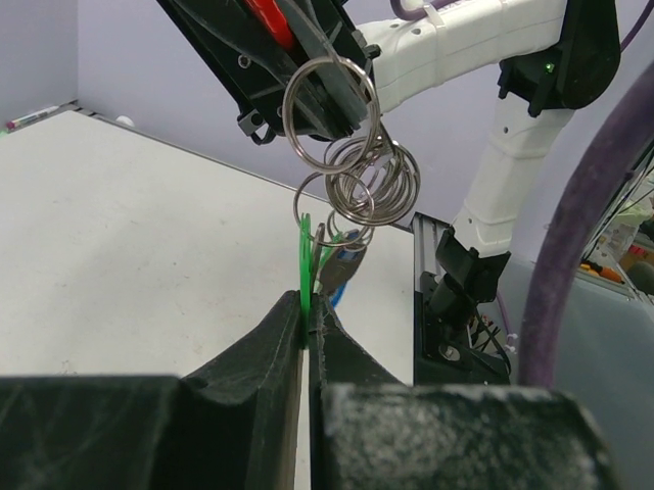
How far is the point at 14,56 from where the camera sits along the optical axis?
2.341 feet

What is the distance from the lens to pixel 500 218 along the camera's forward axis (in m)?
0.525

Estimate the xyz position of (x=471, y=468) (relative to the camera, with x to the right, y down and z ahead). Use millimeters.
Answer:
(10, 15, 30)

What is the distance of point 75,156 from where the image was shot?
0.716m

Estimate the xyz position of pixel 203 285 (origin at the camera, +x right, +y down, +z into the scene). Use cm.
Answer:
(-15.8, 5.2, 56.6)

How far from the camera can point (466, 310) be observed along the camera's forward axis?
62.1cm

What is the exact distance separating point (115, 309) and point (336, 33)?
1.350ft

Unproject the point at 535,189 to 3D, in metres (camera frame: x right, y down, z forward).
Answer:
(0.388, -0.103, 0.824)

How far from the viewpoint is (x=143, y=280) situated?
542 mm

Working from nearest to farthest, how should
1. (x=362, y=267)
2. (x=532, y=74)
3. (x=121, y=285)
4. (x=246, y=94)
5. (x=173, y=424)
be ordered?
(x=173, y=424) → (x=246, y=94) → (x=532, y=74) → (x=121, y=285) → (x=362, y=267)

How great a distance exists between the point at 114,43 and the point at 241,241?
0.495m

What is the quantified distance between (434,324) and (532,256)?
0.374 metres

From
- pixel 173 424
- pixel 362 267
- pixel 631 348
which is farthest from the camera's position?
pixel 631 348

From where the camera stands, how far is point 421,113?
80.9 centimetres

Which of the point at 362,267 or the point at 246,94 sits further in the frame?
the point at 362,267

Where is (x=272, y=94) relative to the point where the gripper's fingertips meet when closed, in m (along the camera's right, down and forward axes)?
(-0.020, -0.092, 0.065)

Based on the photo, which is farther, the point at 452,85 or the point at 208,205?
the point at 452,85

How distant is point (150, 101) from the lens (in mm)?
879

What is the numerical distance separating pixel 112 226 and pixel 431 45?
47.7cm

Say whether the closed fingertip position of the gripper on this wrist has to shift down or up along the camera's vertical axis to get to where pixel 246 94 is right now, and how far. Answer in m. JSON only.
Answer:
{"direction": "up", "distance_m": 0.094}

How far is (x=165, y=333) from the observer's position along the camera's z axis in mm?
487

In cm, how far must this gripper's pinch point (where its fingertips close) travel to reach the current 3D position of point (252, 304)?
43.0

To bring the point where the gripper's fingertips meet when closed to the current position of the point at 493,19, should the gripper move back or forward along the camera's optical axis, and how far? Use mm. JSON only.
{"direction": "forward", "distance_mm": 201}

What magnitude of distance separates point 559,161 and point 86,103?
0.932 meters

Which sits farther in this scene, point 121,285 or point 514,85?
point 121,285

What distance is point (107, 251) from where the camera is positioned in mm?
563

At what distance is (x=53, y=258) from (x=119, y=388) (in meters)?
0.582
